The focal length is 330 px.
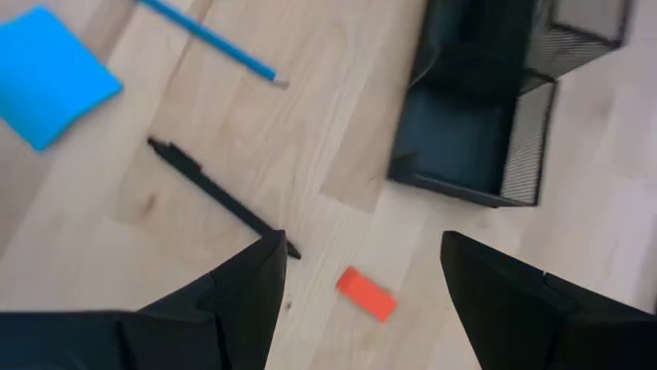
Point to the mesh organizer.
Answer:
(482, 113)

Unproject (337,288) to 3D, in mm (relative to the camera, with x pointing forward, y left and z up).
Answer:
(268, -5, -82)

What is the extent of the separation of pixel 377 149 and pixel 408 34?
0.358 ft

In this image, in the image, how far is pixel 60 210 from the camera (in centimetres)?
23.6

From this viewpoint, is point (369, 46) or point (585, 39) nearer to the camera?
point (585, 39)

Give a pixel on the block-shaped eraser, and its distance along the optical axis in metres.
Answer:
(366, 294), 0.269 metres

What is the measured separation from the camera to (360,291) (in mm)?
269

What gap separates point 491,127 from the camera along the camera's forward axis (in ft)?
0.99

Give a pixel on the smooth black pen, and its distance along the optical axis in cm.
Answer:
(221, 197), 25.4 cm

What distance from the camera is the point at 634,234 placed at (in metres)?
0.32

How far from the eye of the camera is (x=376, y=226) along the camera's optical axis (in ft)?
0.91

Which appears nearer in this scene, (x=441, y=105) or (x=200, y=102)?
(x=200, y=102)

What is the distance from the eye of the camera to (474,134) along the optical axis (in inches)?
11.79

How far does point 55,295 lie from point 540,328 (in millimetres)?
291

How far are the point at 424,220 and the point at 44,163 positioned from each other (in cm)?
29.4

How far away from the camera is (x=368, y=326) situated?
27.0cm

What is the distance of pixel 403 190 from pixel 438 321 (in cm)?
11.5

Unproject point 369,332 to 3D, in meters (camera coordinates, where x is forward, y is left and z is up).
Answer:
(0.270, -0.031, -0.119)

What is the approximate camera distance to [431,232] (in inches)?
11.29
